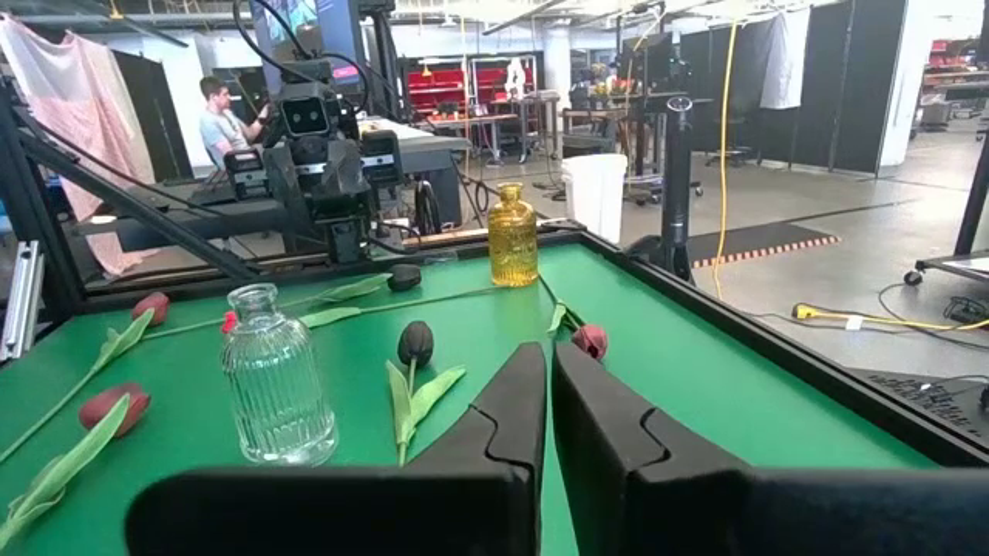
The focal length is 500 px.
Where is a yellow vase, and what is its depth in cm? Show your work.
Position in the image: (513, 255)
Edges: (489, 234), (535, 234)
Size in pixels = 535 - 489 = 46 px
Actual size: about 5.9 cm
Depth = focal length * actual size / size in pixels = 500 * 5.9 / 46 = 64.1 cm
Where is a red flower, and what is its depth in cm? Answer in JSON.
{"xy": [589, 331], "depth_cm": 43.4}
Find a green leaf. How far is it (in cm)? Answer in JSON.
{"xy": [47, 488], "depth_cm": 32.0}
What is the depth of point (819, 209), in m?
3.820
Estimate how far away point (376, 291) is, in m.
0.645
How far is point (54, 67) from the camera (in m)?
3.096
